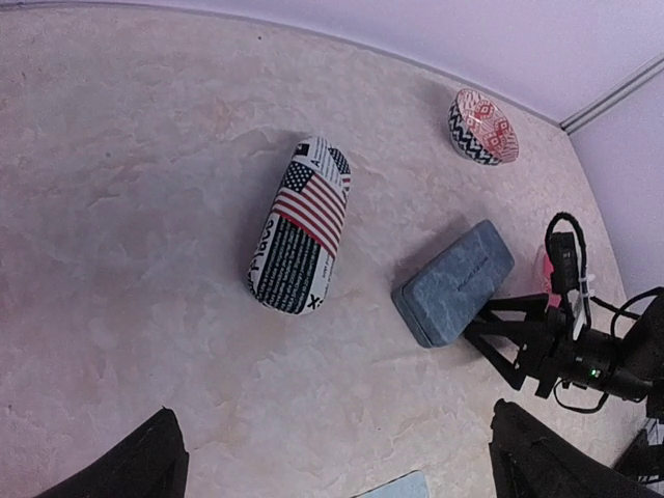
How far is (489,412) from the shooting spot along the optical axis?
34.3cm

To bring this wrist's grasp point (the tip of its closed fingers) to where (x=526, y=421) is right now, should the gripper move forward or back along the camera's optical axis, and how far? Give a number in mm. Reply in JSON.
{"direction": "back", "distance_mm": 17}

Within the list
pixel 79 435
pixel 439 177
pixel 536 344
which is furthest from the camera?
pixel 439 177

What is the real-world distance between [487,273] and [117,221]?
13.88 inches

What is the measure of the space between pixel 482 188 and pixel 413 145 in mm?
121

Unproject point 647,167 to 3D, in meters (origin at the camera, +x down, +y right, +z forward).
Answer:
(-0.190, 0.729, 0.613)

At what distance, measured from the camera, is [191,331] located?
0.813 feet

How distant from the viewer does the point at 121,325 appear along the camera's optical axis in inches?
8.89

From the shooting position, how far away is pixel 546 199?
55.7cm

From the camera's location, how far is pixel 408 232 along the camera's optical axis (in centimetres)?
37.4

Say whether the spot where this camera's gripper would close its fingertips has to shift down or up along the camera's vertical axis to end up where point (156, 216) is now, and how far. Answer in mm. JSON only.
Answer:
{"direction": "up", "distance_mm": 77}

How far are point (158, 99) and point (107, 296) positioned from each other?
0.617 ft

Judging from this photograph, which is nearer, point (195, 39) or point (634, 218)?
point (195, 39)

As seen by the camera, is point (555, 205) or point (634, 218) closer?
point (555, 205)

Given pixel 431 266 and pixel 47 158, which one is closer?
pixel 47 158

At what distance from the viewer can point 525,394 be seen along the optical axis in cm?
37.6

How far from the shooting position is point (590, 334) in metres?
0.278

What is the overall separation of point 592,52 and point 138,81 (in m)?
0.778

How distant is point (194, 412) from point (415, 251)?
10.10 inches

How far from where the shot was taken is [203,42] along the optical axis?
34.4cm

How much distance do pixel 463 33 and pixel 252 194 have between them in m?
0.443

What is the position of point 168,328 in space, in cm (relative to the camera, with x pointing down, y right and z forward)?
(5.6, -11.8, 24.1)

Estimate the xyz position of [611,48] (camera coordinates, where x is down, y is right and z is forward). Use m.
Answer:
(-0.408, 0.564, 0.511)

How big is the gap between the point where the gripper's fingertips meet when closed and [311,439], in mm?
190

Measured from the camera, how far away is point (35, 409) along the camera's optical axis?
0.573 feet

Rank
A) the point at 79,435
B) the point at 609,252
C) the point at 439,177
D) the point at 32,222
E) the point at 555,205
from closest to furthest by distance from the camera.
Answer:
the point at 79,435 → the point at 32,222 → the point at 439,177 → the point at 555,205 → the point at 609,252

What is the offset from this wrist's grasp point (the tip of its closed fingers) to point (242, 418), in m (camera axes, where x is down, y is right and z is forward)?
(0.072, -0.067, 0.147)
